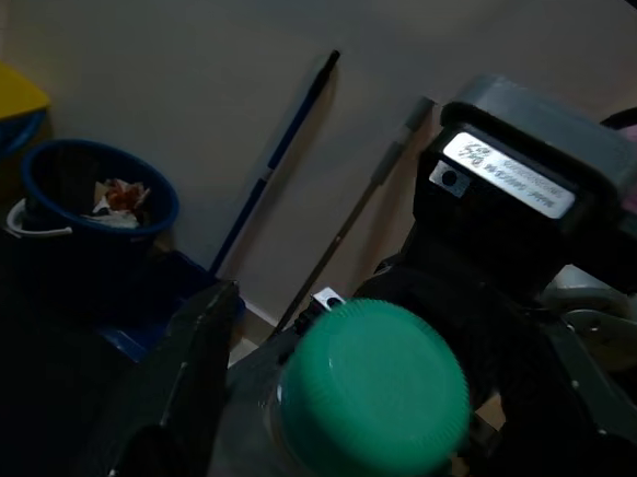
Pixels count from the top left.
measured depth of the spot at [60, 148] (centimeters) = 93.8
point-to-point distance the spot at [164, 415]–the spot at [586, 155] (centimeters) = 10.6
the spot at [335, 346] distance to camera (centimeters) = 8.1
